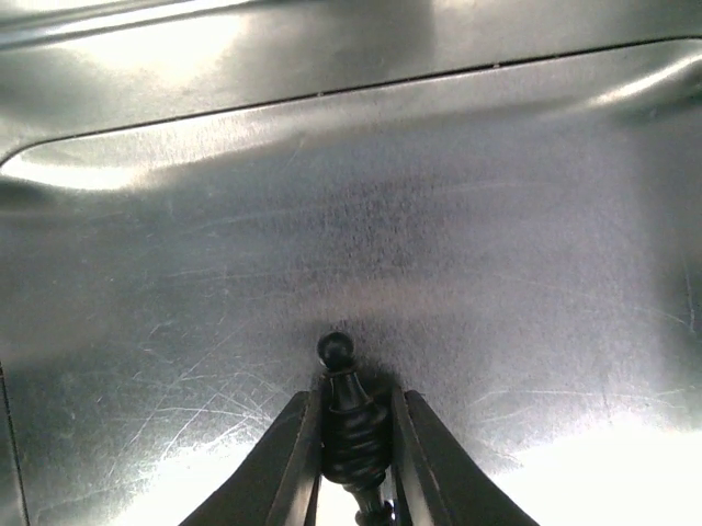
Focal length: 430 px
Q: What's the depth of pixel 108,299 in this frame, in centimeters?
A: 10.4
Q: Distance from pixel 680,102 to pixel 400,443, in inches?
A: 3.7
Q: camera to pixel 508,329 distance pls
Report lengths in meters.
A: 0.098
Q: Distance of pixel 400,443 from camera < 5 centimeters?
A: No.
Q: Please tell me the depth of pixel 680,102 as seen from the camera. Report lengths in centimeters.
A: 9.3
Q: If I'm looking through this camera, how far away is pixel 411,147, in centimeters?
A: 9.7
